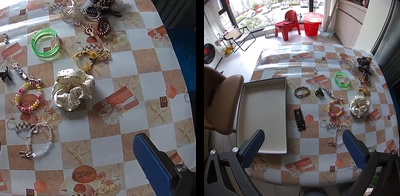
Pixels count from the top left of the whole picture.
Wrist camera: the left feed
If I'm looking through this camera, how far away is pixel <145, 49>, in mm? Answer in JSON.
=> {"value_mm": 383}
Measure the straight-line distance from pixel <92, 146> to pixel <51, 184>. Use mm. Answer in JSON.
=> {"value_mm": 128}
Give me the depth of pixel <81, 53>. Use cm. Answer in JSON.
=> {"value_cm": 36.7}
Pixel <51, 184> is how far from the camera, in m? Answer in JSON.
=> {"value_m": 0.304}
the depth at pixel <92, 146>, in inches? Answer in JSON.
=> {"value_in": 13.0}
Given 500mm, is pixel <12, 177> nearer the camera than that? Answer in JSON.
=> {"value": true}
